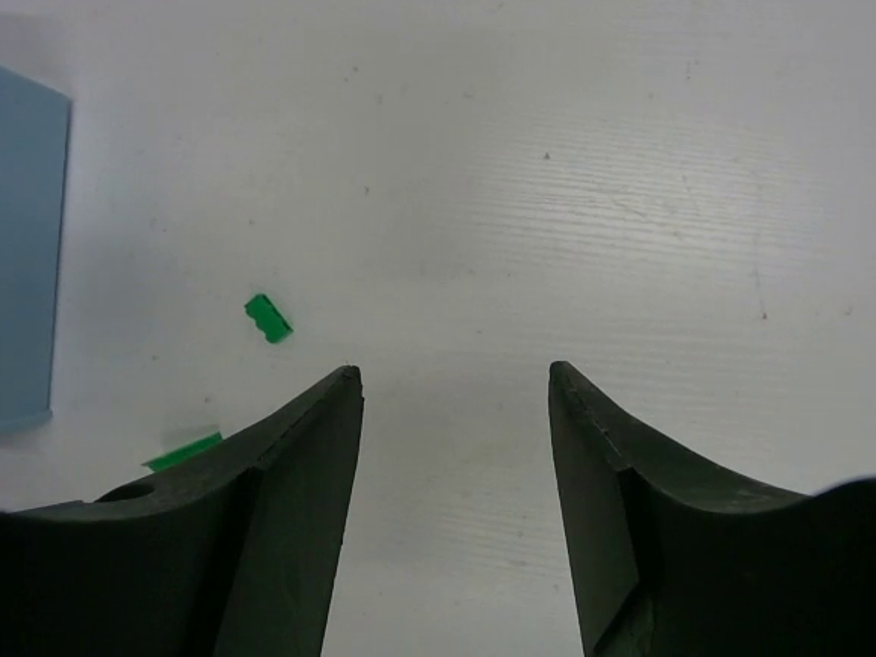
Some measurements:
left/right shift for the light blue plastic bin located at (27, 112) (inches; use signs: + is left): 7.8
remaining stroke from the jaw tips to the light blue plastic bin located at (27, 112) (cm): 15.8
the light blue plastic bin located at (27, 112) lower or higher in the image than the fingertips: higher
